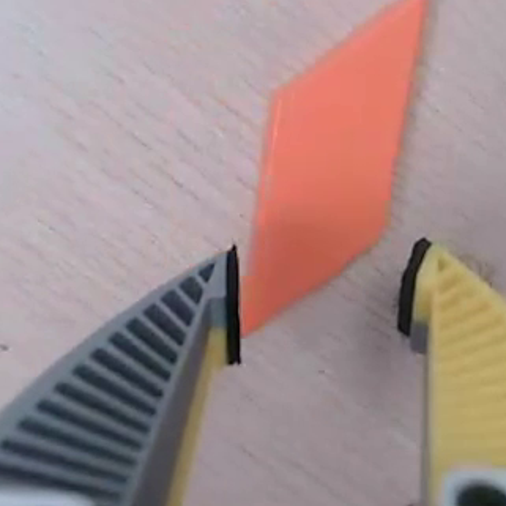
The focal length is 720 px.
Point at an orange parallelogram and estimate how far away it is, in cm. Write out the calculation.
Position in the image: (330, 166)
Edge pixels: (263, 155), (391, 190)
Size in pixels = √((391 − 263)² + (190 − 155)²) = 133 px
Actual size ≈ 2.5 cm
Depth = focal length × actual size ÷ size in pixels = 720 × 2.5 ÷ 133 = 13.5 cm
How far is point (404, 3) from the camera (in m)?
0.133
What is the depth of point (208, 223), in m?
0.140
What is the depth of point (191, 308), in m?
0.110
